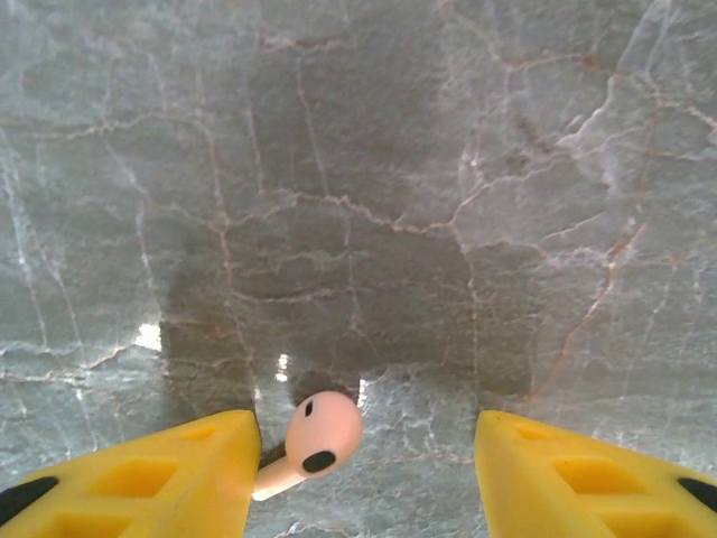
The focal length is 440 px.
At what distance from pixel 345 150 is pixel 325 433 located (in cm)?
5.2

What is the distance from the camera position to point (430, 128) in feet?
0.24

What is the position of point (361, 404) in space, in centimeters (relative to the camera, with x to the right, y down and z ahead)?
(0.0, 2.9, 9.1)

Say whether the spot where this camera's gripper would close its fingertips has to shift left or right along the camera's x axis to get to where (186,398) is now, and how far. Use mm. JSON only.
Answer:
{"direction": "left", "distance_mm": 37}

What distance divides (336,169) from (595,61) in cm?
4.5

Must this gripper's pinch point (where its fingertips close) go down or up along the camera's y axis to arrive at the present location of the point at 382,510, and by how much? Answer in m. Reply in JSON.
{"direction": "down", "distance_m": 0.022}

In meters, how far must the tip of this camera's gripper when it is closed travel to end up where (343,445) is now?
0.01

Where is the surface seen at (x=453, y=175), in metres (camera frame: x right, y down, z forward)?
(0.016, -0.015, 0.075)

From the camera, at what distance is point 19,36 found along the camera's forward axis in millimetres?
66

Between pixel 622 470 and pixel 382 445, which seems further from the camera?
pixel 382 445

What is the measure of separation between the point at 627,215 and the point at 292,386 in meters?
0.07

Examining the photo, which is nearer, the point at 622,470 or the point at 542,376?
the point at 622,470

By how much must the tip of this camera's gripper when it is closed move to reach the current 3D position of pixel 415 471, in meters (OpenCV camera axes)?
(0.011, 0.011, 0.005)

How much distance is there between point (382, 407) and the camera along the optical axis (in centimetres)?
9.2

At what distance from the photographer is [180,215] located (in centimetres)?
7.6

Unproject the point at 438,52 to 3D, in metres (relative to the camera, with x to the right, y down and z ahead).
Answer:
(0.012, -0.033, 0.068)

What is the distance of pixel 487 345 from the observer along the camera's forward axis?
0.09m

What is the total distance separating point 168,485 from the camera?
6.1cm

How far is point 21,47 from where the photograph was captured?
0.07 meters

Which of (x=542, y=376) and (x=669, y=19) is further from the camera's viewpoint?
(x=542, y=376)

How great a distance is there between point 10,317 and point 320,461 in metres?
0.06

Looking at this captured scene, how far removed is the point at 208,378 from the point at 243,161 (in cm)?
4.4

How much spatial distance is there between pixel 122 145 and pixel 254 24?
0.03 m

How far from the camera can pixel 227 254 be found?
0.08 metres

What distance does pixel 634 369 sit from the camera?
91mm
